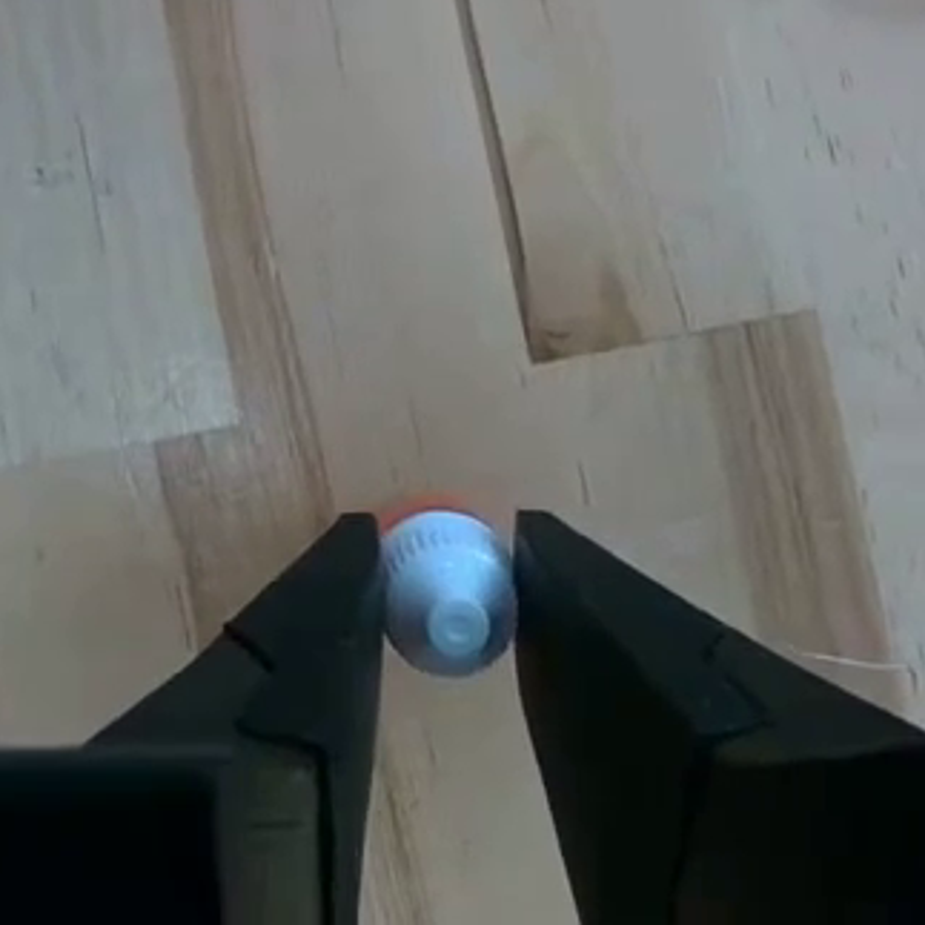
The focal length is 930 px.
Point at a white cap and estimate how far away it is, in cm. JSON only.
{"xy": [439, 597], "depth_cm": 9.6}
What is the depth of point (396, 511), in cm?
13.7
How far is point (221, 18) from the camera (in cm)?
14.1
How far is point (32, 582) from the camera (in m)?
0.137
